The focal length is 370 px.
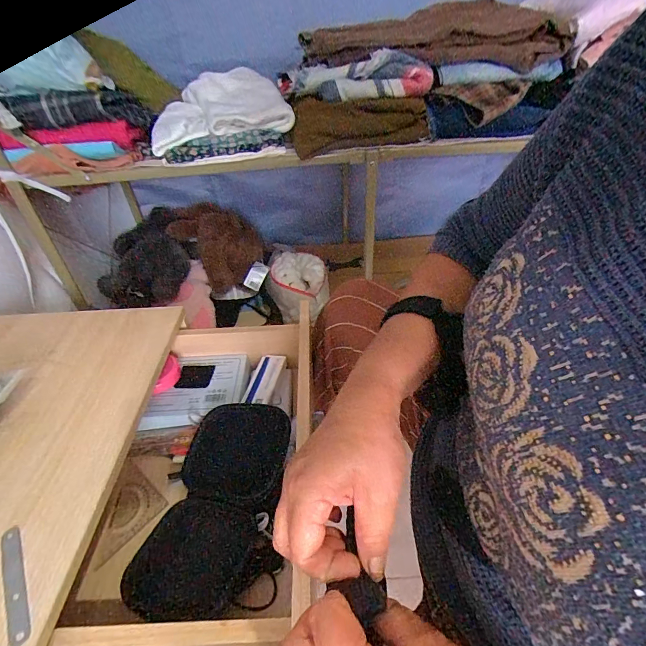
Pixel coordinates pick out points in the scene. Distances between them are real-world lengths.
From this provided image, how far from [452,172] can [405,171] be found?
0.159 m

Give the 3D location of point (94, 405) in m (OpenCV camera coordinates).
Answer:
(-0.297, 0.107, 0.484)

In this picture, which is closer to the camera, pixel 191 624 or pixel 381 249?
pixel 191 624

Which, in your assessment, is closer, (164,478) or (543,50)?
(164,478)

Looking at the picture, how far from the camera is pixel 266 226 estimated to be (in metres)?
1.114

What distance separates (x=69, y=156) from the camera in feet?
2.103

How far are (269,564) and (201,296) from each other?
694 mm

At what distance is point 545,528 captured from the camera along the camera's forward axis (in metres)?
0.166

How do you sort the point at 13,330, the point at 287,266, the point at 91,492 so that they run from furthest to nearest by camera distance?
the point at 287,266
the point at 13,330
the point at 91,492

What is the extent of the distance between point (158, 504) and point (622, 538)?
51.6 cm

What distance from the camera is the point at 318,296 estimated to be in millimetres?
1006

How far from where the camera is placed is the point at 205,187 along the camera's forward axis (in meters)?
1.028

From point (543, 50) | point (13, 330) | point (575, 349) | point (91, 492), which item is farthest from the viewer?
point (543, 50)

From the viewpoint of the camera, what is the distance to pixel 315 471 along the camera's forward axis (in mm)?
233

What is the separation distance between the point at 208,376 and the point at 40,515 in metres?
0.277

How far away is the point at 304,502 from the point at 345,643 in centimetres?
6.9

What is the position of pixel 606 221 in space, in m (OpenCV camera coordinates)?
(0.137, -0.049, 0.180)

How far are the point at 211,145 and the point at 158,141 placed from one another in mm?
95

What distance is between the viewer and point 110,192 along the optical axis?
1014 mm

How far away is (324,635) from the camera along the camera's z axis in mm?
189

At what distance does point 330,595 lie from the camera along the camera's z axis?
0.211m

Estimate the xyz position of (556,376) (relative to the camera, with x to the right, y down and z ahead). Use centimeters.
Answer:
(11.5, 2.6, 18.4)

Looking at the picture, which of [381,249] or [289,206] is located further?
[381,249]
